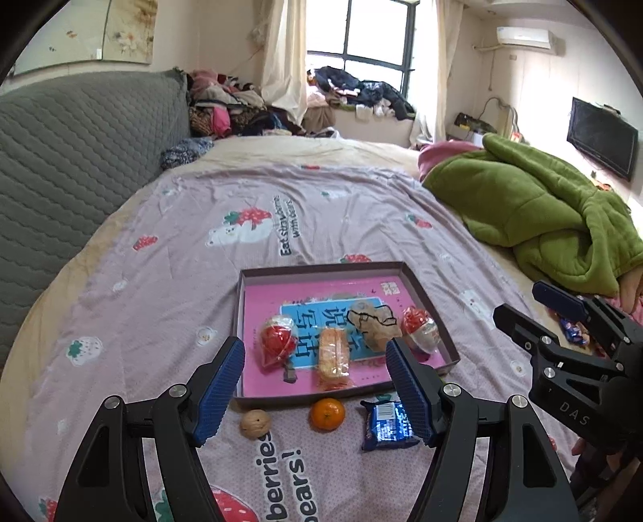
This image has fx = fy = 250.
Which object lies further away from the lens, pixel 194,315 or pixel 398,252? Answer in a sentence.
Pixel 398,252 lies farther out.
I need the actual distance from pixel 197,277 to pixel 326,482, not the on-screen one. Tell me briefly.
Best guess: 38.6 centimetres.
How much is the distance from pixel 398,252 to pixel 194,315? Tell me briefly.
Just about 42.4 centimetres.
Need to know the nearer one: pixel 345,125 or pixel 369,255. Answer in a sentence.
The closer one is pixel 369,255.
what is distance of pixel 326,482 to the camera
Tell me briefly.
Depth: 19.6 centimetres.
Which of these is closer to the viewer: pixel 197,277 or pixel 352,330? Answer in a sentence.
Pixel 352,330 is closer to the camera.
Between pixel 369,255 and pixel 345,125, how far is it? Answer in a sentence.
My estimate is 251.1 centimetres.
